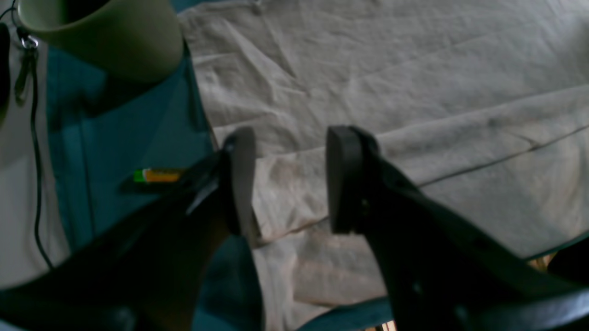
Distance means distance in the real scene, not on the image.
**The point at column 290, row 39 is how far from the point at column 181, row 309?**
244mm

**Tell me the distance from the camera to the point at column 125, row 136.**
229mm

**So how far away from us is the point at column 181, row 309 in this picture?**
73mm

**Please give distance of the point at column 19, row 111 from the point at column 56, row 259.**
146mm

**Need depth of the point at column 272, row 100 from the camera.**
236mm

